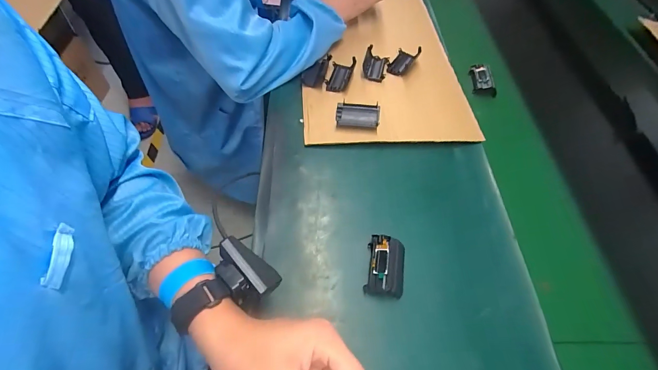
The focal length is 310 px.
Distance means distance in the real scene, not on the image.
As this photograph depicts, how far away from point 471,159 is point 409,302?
0.826 ft

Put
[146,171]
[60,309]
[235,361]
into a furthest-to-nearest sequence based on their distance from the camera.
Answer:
[146,171] > [235,361] > [60,309]

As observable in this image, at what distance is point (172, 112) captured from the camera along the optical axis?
778 millimetres

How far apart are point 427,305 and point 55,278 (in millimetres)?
362

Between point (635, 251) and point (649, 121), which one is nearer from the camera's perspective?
point (635, 251)

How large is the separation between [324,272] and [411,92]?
0.366m

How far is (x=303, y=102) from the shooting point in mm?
548

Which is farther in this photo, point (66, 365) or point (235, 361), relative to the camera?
point (235, 361)

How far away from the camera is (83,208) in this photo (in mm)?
232

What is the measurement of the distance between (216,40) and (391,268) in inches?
16.69

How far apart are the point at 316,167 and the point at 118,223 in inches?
10.29

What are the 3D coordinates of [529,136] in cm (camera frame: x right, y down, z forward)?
(39.0, -9.5, 61.1)

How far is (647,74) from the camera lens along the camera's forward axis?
2.860 ft

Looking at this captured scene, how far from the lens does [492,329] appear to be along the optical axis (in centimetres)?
37.0

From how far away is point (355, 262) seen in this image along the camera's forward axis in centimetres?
40.6

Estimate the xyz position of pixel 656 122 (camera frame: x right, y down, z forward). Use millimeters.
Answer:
(919, -175, 882)

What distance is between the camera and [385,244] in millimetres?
396

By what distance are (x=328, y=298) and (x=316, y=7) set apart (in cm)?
50.8

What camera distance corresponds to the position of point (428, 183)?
0.476 meters

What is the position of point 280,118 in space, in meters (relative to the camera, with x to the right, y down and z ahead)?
(-0.083, -0.112, 0.534)

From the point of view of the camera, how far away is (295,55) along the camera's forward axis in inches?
22.31

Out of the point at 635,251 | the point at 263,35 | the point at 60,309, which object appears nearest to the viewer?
the point at 60,309

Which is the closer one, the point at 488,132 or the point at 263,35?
the point at 263,35
